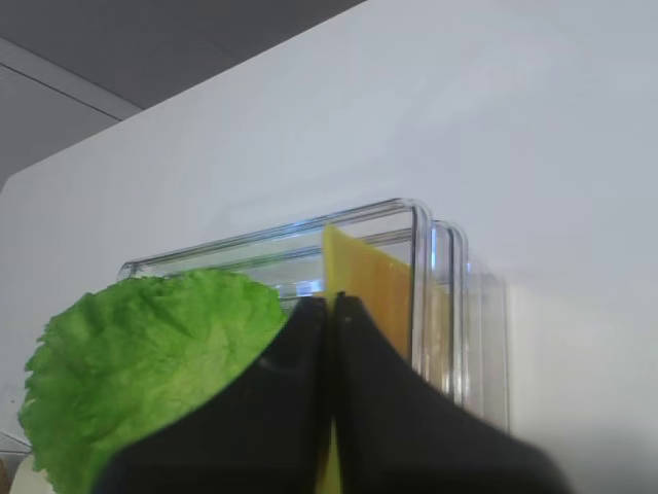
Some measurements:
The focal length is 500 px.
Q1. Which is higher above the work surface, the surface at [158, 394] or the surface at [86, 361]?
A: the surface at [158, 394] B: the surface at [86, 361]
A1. B

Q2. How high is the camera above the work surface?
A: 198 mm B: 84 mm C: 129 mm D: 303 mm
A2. A

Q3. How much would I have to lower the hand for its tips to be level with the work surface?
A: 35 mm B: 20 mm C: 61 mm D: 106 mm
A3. D

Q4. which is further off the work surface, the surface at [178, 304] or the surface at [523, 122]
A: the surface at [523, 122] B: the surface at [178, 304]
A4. B

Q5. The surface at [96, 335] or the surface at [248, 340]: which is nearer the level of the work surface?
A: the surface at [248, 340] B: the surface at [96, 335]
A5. A

